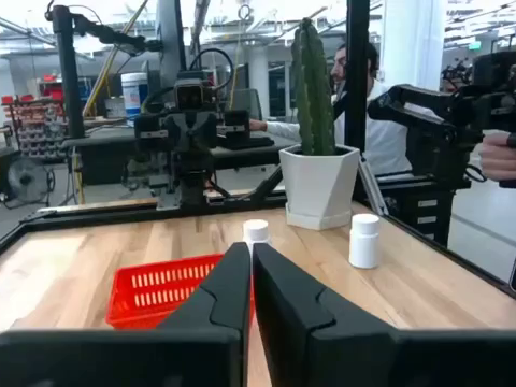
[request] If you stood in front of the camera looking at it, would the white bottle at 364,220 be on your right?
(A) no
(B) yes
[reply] A
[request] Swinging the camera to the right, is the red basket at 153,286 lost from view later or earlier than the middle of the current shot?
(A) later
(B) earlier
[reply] B
